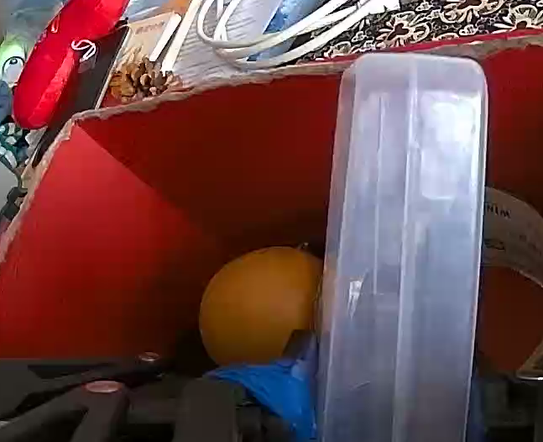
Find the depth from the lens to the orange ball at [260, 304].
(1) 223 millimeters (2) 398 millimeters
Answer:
(1)
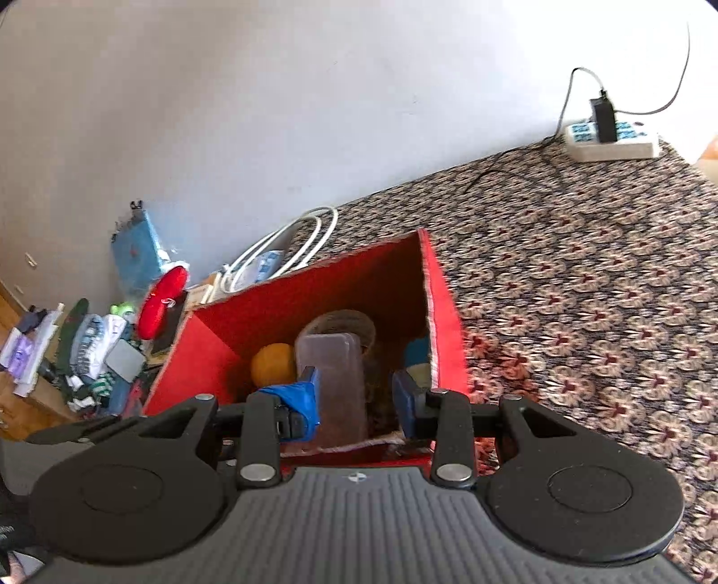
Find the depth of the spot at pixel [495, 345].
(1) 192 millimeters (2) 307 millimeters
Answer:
(2)
